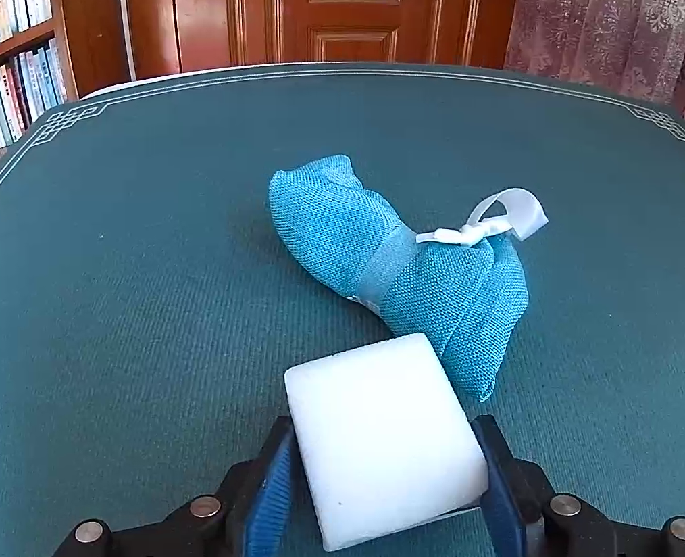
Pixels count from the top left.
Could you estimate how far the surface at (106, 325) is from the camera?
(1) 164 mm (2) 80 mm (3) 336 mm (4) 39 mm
(1) 164 mm
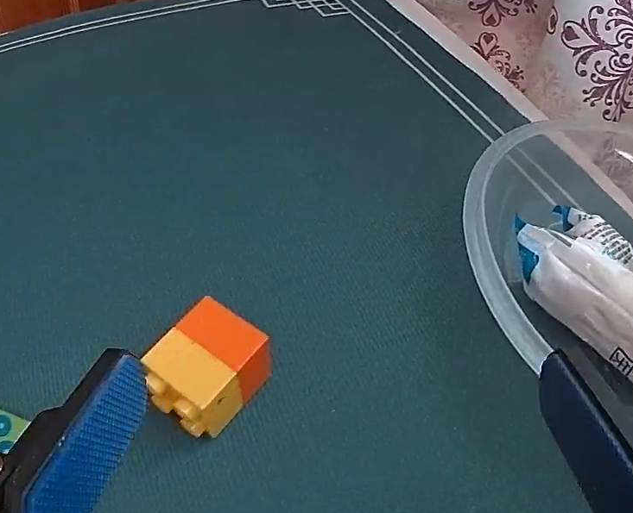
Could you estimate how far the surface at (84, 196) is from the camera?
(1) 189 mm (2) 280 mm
(2) 280 mm
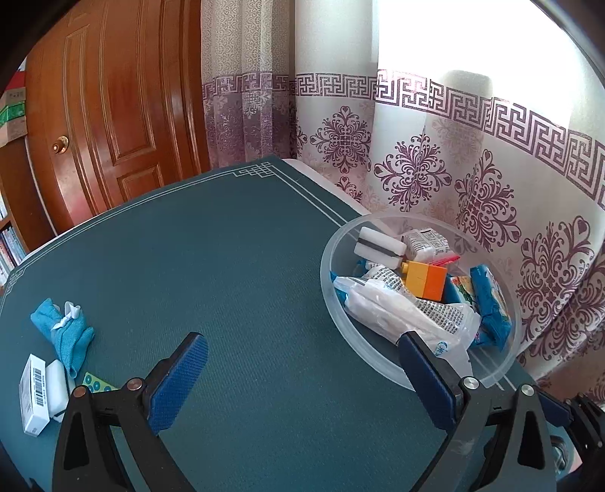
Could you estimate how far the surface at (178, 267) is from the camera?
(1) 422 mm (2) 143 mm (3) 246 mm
(3) 246 mm
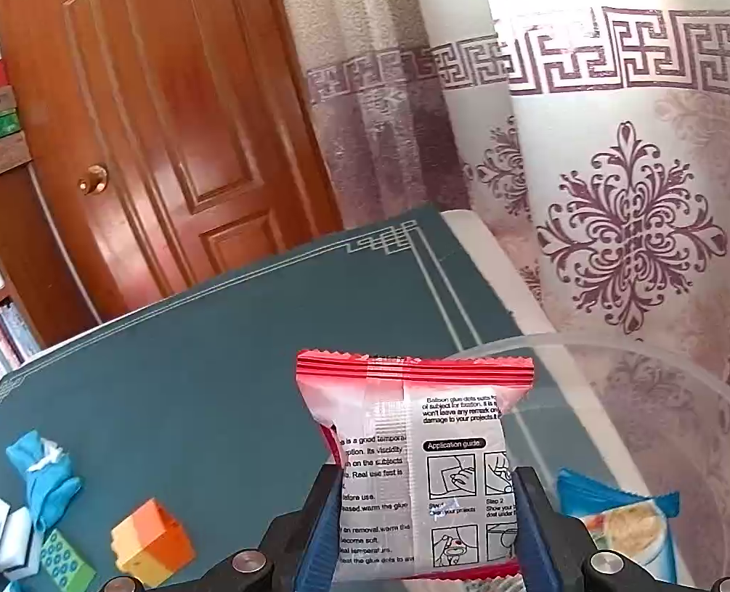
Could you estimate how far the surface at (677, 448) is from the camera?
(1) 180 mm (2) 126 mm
(1) 180 mm
